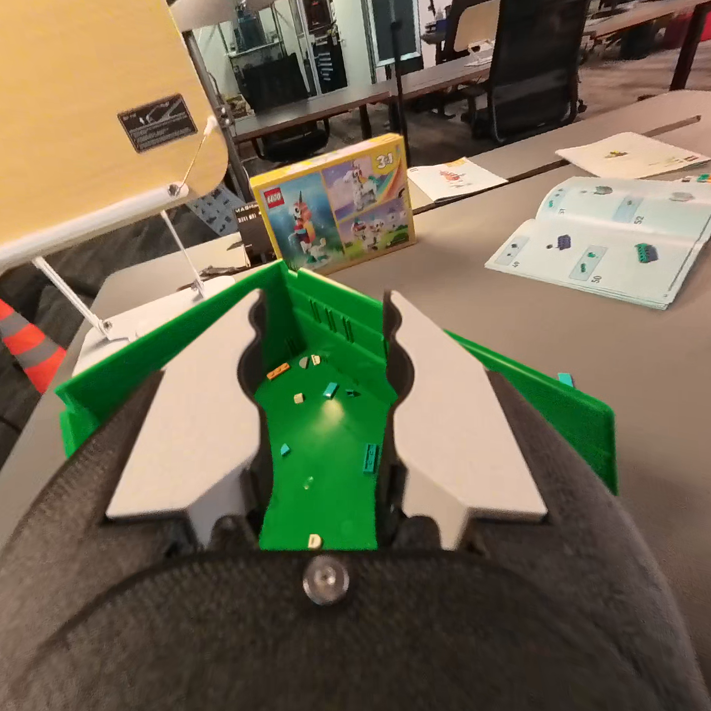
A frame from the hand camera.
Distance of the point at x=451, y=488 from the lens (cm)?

approx. 6.9 cm

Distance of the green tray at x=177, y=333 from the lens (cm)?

approx. 30.1 cm

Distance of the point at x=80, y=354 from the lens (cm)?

approx. 47.0 cm

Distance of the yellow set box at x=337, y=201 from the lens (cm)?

approx. 44.3 cm

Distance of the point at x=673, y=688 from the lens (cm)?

approx. 5.0 cm

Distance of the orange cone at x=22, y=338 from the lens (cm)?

approx. 112.5 cm

